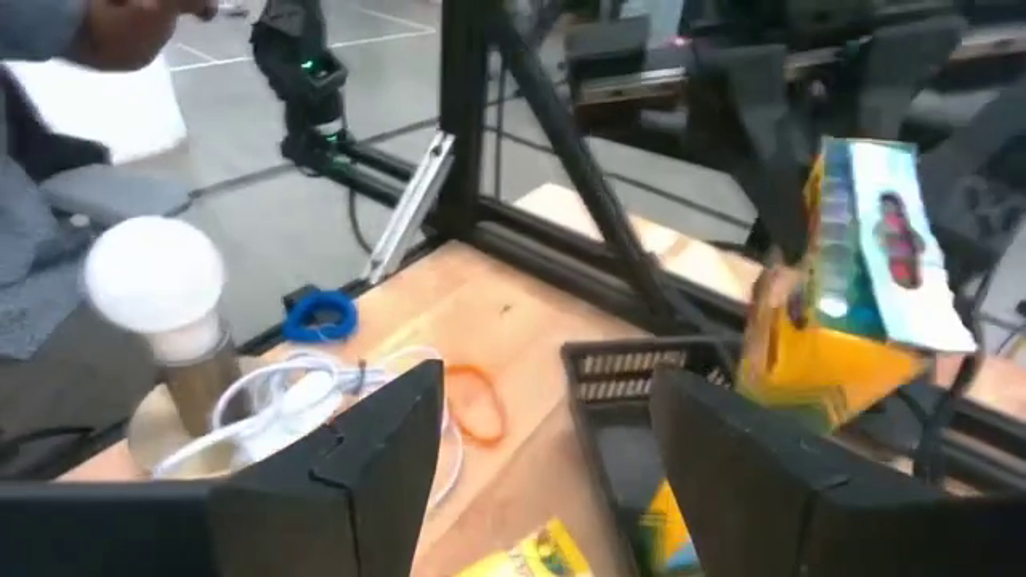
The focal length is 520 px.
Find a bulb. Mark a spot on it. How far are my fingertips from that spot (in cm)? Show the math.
Where the fingertips would meet: pixel (559, 380), depth ≈ 10.9 cm
Bulb: pixel (154, 265), depth ≈ 24.0 cm
Ahead = object depth − fingertip depth = 24.0 − 10.9 = 13.1 cm
Right of the fingertips ≈ -17.6 cm
Down from the fingertips ≈ -3.1 cm
Total distance = √(ahead² + right² + down²) = √(13.1² + (-17.6)² + (-3.1)²) = 22.2 cm
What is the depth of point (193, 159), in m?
2.39
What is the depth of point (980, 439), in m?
0.37
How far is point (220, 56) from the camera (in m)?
3.29
